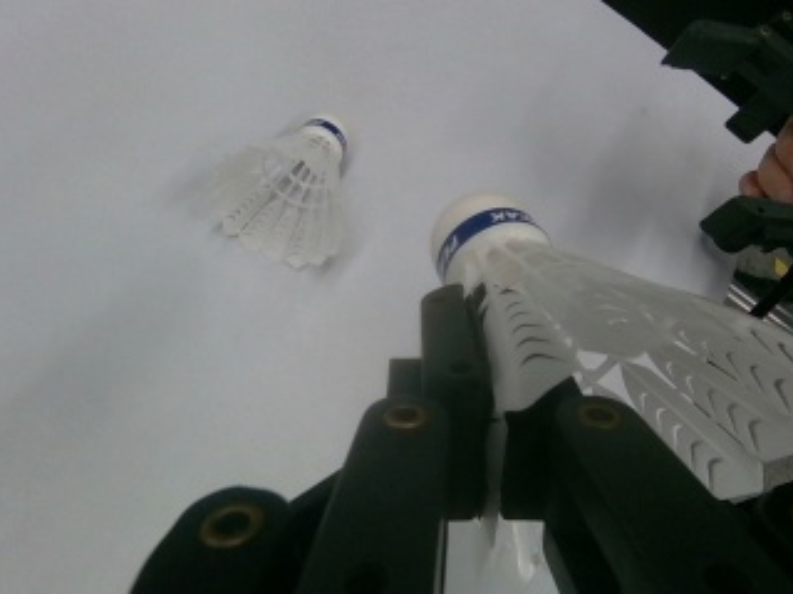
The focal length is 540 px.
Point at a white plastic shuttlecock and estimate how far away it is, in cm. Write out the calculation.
Location: (278, 179)
Edge pixels: (211, 188), (340, 192)
Span in pixels = sqrt((340 - 211)^2 + (192 - 188)^2) = 129 px
Physical span ≈ 6.3 cm
Distance from the camera = focal length * physical span / span in pixels = 540 * 6.3 / 129 = 26.4 cm
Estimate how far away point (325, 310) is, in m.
0.261
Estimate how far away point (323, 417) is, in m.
0.241
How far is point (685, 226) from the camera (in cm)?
36.2
